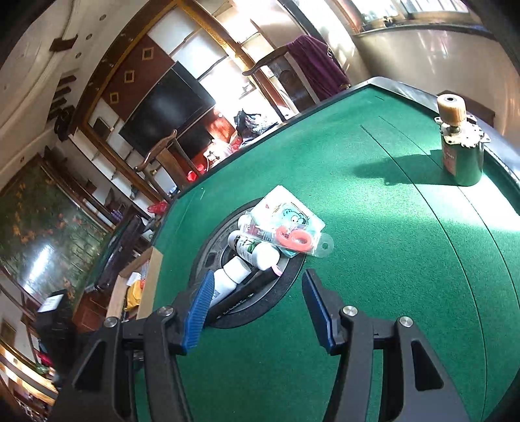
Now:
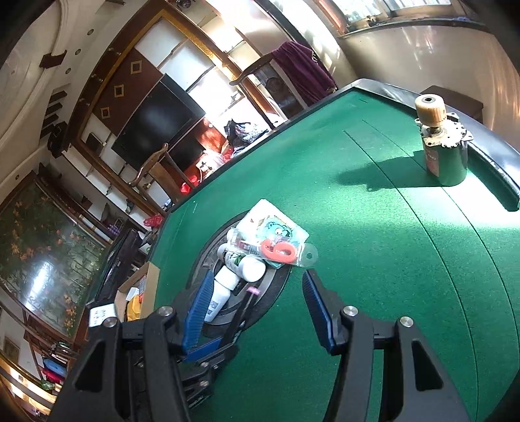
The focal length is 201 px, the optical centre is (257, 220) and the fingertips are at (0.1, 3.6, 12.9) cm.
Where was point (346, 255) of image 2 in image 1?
[363, 248]
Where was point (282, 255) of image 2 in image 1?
[297, 243]
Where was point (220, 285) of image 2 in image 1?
[227, 277]
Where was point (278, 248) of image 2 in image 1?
[294, 236]
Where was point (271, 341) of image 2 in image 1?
[280, 333]
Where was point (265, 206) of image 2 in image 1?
[281, 192]
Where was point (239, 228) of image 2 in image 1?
[253, 213]
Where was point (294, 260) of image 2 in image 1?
[309, 249]
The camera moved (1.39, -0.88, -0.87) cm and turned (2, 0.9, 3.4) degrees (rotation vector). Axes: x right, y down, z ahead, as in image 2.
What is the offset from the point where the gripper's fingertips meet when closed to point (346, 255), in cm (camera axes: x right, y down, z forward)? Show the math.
Same point in image 1: (363, 248)
Lens distortion: too large to triangulate
Estimated depth ≈ 19.3 cm
Right of the camera ≈ 9.2 cm
Down from the camera ≈ 3.7 cm
From the fingertips = (right, down, depth) - fingertips = (9.2, 3.7, 19.3) - (0.1, 3.6, 12.9) = (9.1, 0.1, 6.4) cm
If I closed now, would that point be between the fingertips? no
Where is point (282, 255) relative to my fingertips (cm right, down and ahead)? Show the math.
Same point in image 1: (297, 243)
Lens distortion: too large to triangulate
Estimated depth ≈ 21.9 cm
Right of the camera = (x - centre x) · depth / focal length = (282 - 257) · 21.9 / 201 = 2.7 cm
Down from the camera = (y - centre y) · depth / focal length = (255 - 220) · 21.9 / 201 = 3.8 cm
From the fingertips = (right, down, depth) - fingertips = (2.7, 3.8, 21.9) - (0.1, 3.6, 12.9) = (2.6, 0.2, 9.0) cm
If I closed now, would that point be between the fingertips? no
